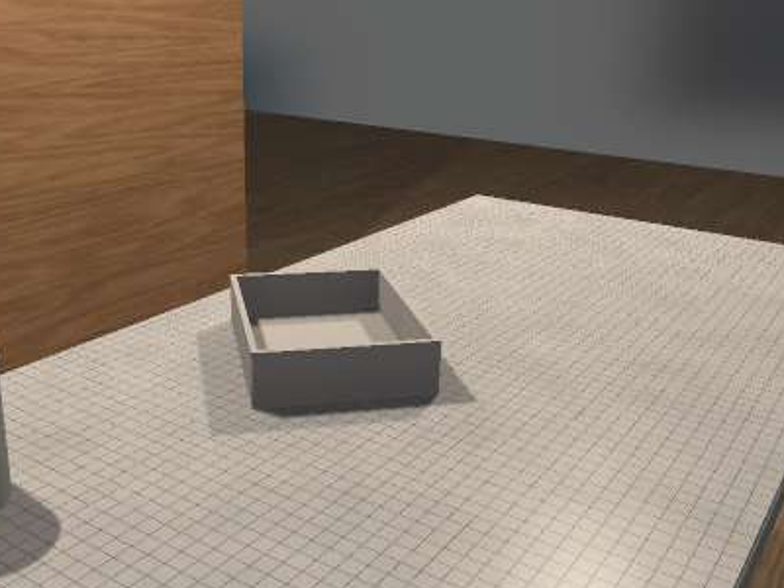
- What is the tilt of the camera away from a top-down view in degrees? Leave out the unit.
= 71
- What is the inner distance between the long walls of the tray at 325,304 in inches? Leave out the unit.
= 5.1
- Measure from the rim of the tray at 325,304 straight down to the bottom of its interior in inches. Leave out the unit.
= 1.5
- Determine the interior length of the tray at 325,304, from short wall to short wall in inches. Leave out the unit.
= 6.6
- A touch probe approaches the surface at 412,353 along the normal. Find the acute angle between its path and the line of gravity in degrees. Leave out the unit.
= 89
